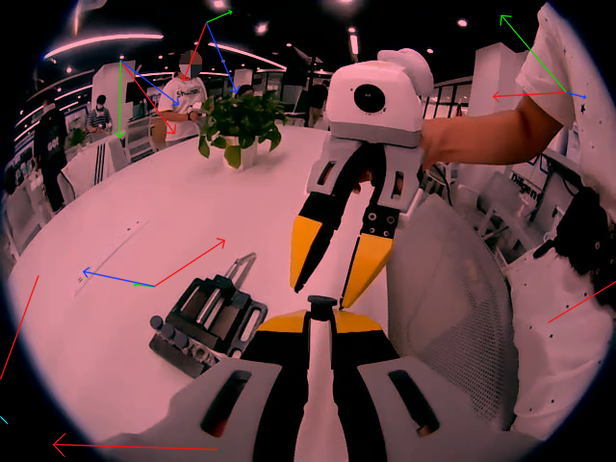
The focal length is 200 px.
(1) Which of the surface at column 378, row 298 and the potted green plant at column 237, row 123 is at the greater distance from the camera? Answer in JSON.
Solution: {"answer": "potted green plant at column 237, row 123"}
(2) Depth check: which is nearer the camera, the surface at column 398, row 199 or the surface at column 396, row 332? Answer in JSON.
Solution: {"answer": "surface at column 398, row 199"}
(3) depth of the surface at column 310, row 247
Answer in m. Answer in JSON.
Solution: {"answer_m": 0.136}
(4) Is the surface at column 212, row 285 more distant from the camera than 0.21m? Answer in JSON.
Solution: {"answer": true}
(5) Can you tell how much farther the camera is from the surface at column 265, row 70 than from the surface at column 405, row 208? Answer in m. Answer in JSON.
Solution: {"answer_m": 4.674}
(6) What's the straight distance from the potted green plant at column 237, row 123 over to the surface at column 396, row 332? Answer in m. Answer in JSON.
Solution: {"answer_m": 0.716}
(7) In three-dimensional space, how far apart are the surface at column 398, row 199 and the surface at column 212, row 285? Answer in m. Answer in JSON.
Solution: {"answer_m": 0.270}
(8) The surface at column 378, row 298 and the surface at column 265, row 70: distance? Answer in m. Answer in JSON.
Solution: {"answer_m": 6.774}
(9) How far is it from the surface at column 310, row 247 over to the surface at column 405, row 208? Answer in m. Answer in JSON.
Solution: {"answer_m": 0.068}
